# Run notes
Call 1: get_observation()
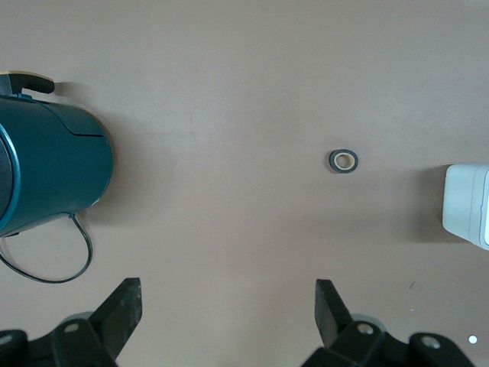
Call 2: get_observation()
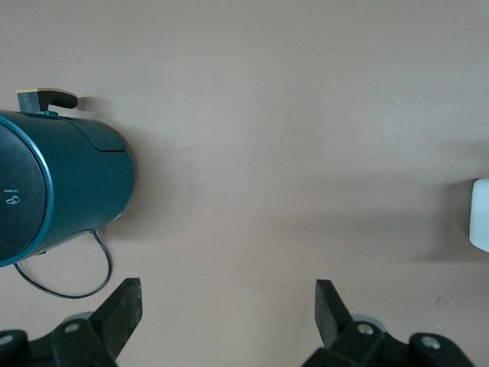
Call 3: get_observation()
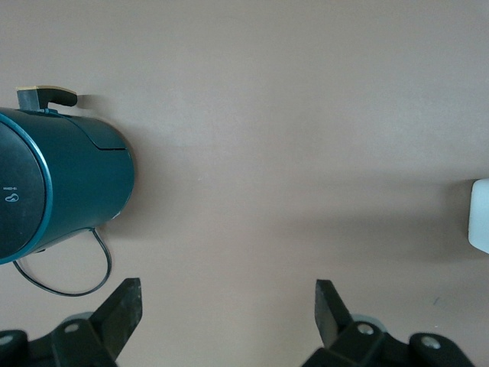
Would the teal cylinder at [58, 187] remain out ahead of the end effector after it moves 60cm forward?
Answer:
No.
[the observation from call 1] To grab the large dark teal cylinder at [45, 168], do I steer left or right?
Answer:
Left.
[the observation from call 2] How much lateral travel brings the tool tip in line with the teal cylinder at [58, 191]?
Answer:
24.0cm to the left.
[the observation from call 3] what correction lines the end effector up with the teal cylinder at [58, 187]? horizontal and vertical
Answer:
24.1cm to the left / 4.2cm up.
